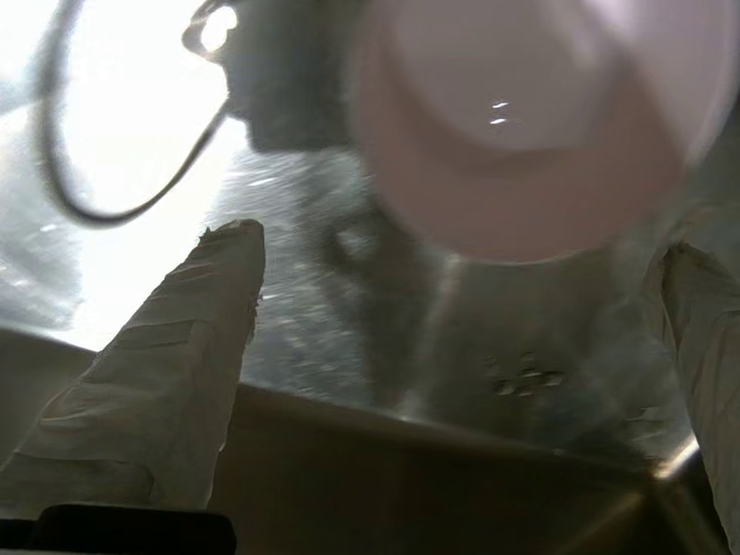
[request] Tell me how far into the scene point 449,282 sits, measured from the camera.
[reply] 24.9 cm.
[request] Next: point 730,180 or point 408,434, which is closer to the camera?
[reply] point 730,180
[request] What's the distance to point 537,382 from the camera position?
[reply] Looks like 28.5 cm.
[request] Going by depth from the camera, is point 289,294 the nearer one relative to point 692,493? (Y/N)
[reply] Y
